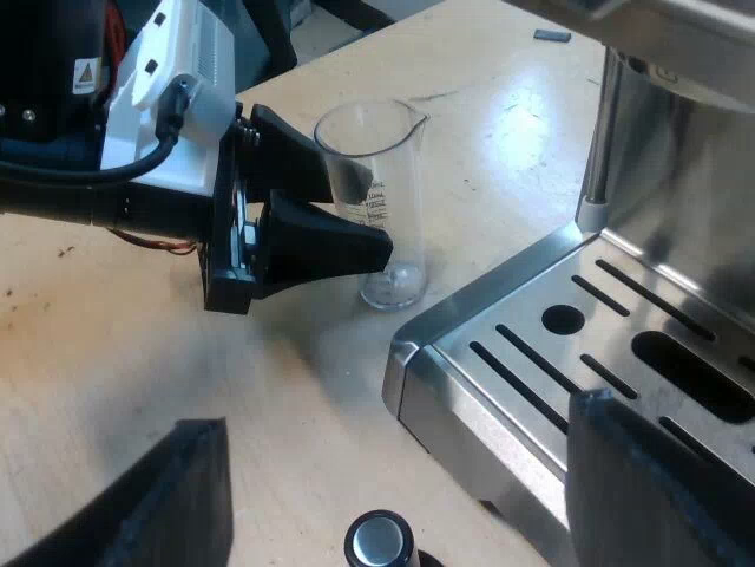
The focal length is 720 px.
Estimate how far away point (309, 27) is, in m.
2.500
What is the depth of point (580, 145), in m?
0.516
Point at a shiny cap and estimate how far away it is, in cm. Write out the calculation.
Position in the image: (380, 542)
Opposite edges: (345, 538), (413, 538)
Size in pixels = 413 - 345 = 68 px
Actual size ≈ 2.4 cm
Depth = focal length × actual size / size in pixels = 720 × 2.4 / 68 = 25.4 cm
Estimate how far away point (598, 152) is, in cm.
31.3
